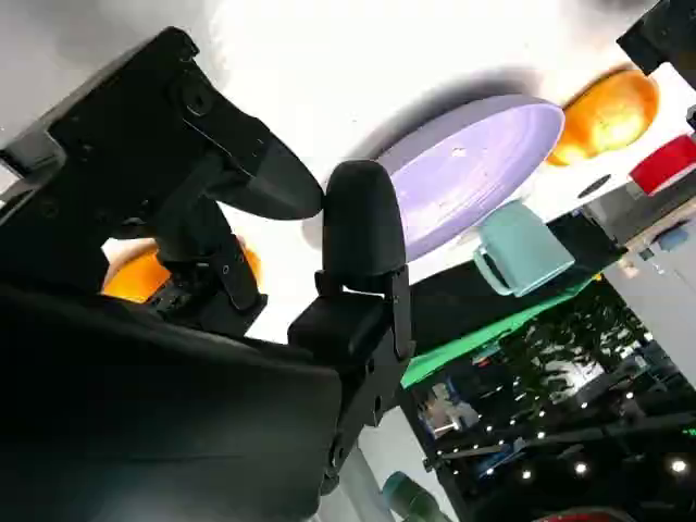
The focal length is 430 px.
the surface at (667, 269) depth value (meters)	2.208
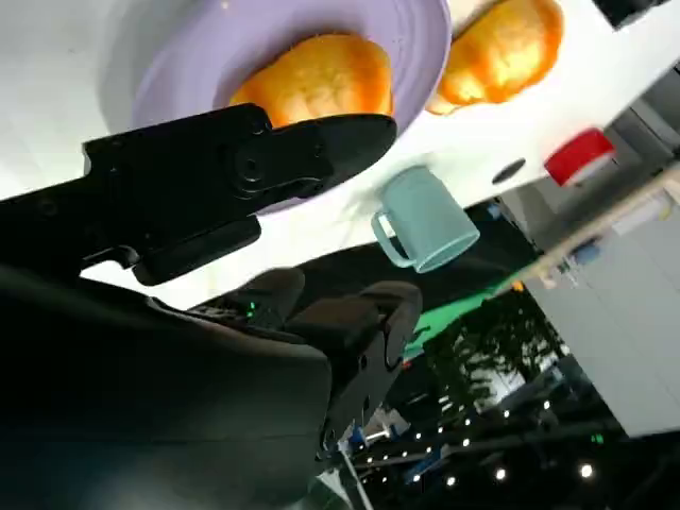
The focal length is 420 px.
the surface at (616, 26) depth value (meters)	0.165
